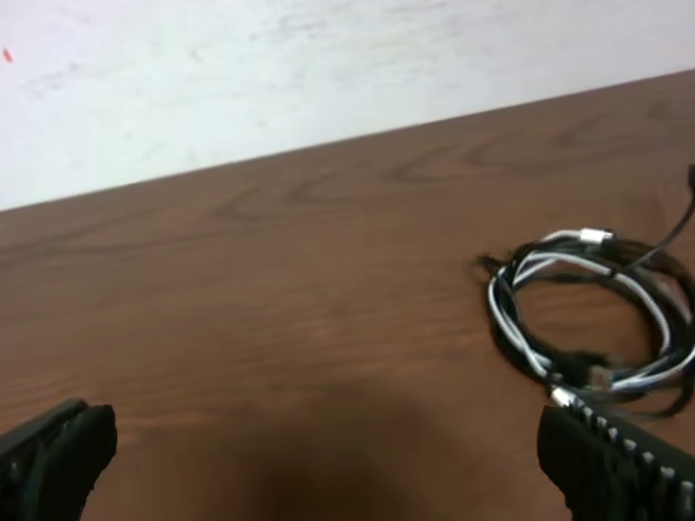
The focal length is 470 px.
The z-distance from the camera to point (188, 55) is 19 inches.
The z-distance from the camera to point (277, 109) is 22 inches.
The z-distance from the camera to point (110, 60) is 19 inches.
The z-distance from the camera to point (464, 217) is 18 inches.
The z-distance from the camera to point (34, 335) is 16 inches.
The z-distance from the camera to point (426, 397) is 13 inches.
